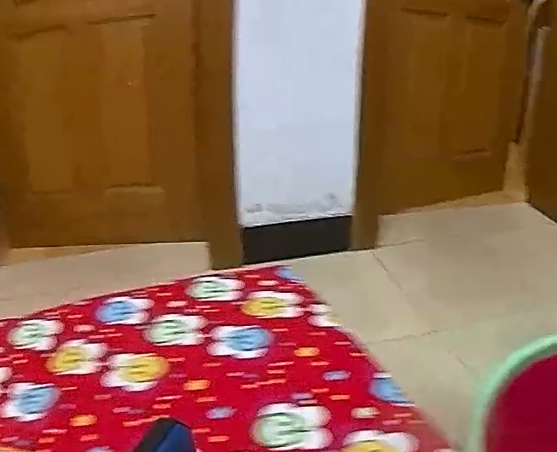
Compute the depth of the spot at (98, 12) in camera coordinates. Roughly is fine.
1.5 metres.
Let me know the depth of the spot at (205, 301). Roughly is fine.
0.4 metres.
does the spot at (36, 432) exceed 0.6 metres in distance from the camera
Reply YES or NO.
NO.
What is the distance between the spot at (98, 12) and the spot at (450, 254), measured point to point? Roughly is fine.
1.4 metres.
